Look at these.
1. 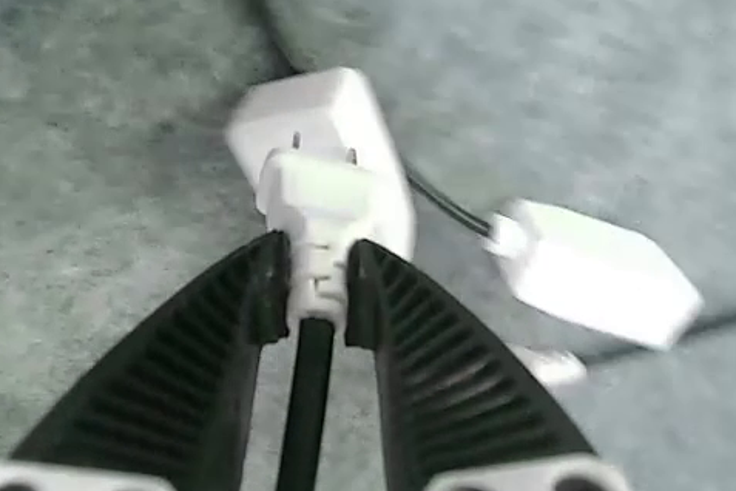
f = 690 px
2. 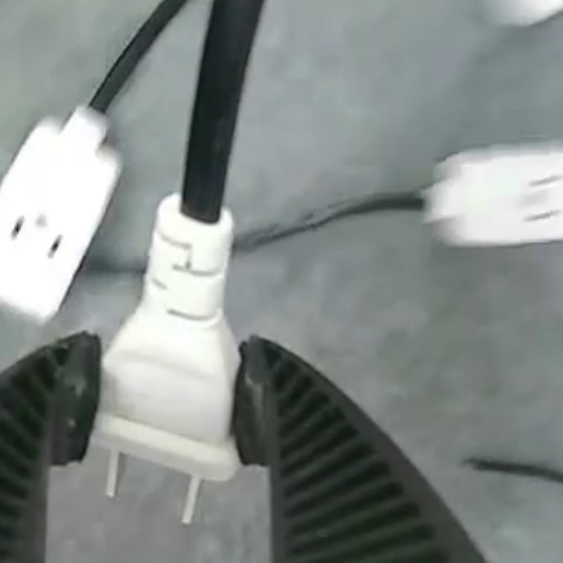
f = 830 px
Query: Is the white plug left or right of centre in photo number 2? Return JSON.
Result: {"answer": "left"}
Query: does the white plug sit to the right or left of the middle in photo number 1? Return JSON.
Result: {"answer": "right"}
